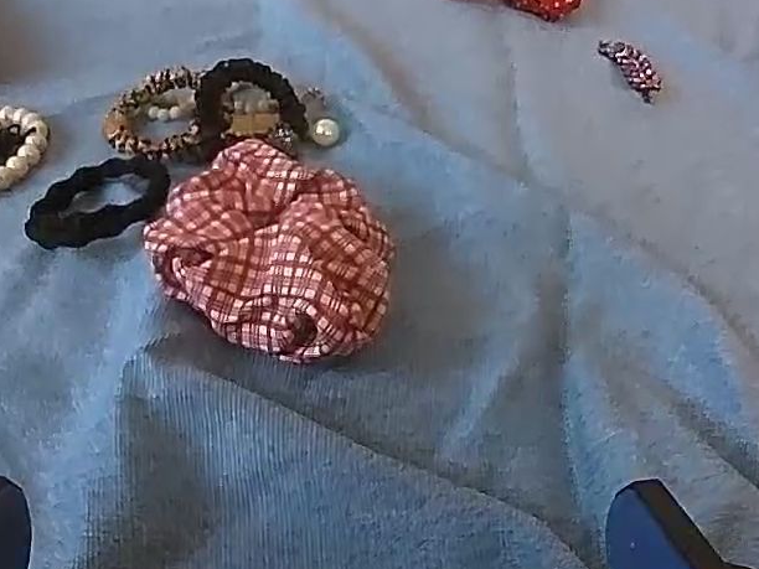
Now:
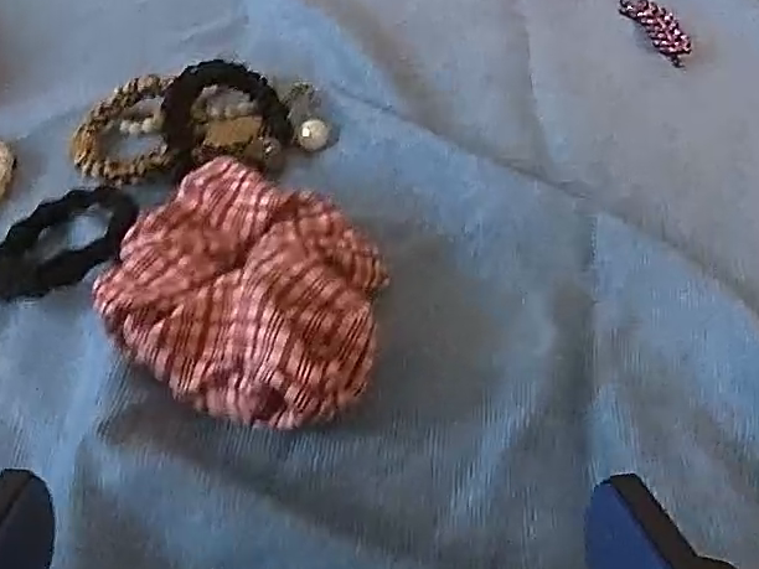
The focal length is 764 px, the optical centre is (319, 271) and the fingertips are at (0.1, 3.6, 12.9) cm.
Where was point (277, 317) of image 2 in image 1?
[311, 262]
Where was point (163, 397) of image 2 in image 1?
[202, 328]
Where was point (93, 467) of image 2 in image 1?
[140, 380]
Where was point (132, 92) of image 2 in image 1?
[163, 81]
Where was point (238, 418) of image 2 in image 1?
[269, 348]
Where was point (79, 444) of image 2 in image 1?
[126, 364]
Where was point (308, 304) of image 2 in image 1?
[334, 256]
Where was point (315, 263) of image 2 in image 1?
[338, 226]
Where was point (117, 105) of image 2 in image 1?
[148, 92]
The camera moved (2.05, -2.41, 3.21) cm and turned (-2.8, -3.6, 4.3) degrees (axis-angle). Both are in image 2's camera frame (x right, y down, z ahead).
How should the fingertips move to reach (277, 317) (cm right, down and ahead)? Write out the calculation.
In image 1: (311, 262)
Lens distortion: small
Without the rotation = (311, 262) rotated by (2.8, 3.6, -4.3) degrees = (357, 223)
Shift in y = 223 - 317 = -94 px
Pixels from centre = 223 - 271 = -48 px
Depth = (focal length * move down - pixels from centre * move ahead) / shift = (764 * (-2.41) - (-48) * 3.21) / (-94) = (-1841.24 - (-154.08)) / (-94) = -1687.16 / (-94) = 17.9 cm
Right of the camera = (x - centre x) * depth / focal length = (277 - 319) * 17.9 / 764 = -1.0 cm
Down from the camera = (y - centre y) * depth / focal length = (317 - 271) * 17.9 / 764 = 1.1 cm
From the fingertips = (right, down, depth) - fingertips = (-1.0, 1.1, 17.9) - (0.1, 3.6, 12.9) = (-1.1, -2.5, 5.0) cm
Would the fingertips close on that exact spot? no
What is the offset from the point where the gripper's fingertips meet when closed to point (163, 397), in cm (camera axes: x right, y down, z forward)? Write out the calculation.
In image 1: (202, 328)
Lens distortion: small
Without the rotation = (202, 328) rotated by (2.8, 3.6, -4.3) degrees = (254, 297)
Shift in y = 297 - 397 = -100 px
Pixels from centre = 297 - 271 = 26 px
Depth = (focal length * move down - pixels from centre * move ahead) / shift = (764 * (-2.41) - 26 * 3.21) / (-100) = (-1841.24 - 83.46) / (-100) = -1924.7 / (-100) = 19.2 cm
Right of the camera = (x - centre x) * depth / focal length = (163 - 319) * 19.2 / 764 = -3.9 cm
Down from the camera = (y - centre y) * depth / focal length = (397 - 271) * 19.2 / 764 = 3.2 cm
From the fingertips = (right, down, depth) - fingertips = (-3.9, 3.2, 19.2) - (0.1, 3.6, 12.9) = (-4.0, -0.4, 6.3) cm
Would the fingertips close on that exact spot? no
